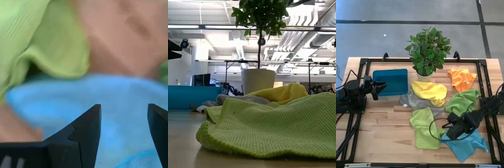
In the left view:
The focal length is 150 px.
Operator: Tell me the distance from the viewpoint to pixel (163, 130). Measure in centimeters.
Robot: 7.3 centimeters, roughly.
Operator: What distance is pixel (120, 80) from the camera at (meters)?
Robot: About 0.153 meters.
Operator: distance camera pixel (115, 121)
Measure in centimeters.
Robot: Looks like 15.8 centimeters.
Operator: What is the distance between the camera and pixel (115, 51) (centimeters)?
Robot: Approximately 15.5 centimeters.
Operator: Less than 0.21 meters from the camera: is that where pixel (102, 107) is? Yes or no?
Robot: Yes.
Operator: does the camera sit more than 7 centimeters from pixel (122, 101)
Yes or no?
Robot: Yes.
